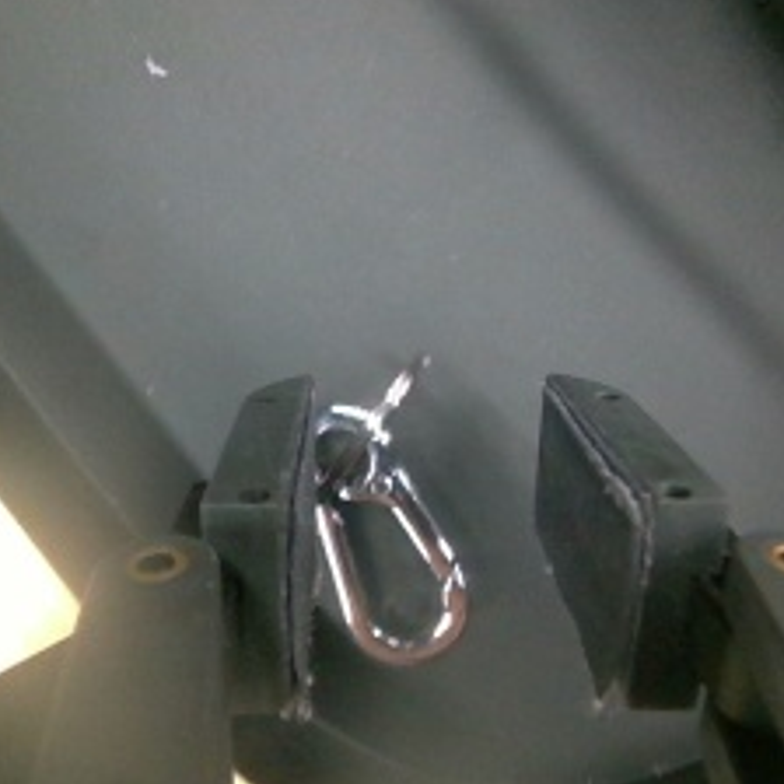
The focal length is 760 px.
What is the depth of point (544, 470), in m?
0.112
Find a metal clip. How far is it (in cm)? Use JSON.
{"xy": [362, 474], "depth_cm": 13.9}
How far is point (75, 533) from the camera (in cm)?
13.4
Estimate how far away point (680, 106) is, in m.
0.138
